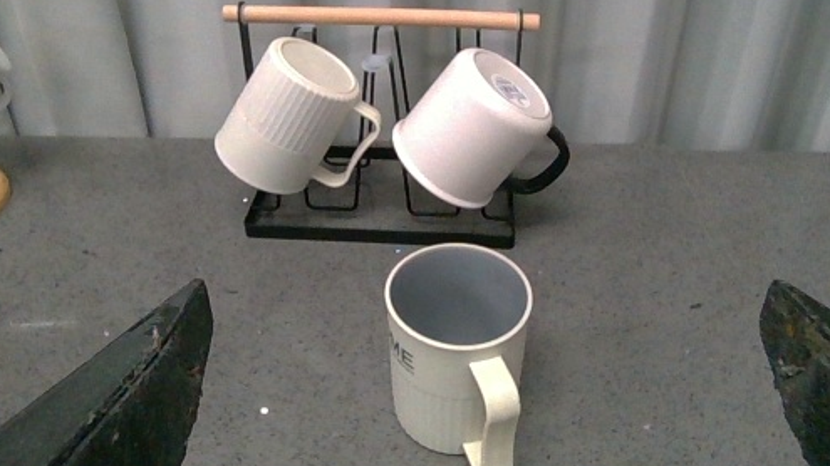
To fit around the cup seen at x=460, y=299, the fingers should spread 7.1cm.
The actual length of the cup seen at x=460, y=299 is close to 12.1cm.
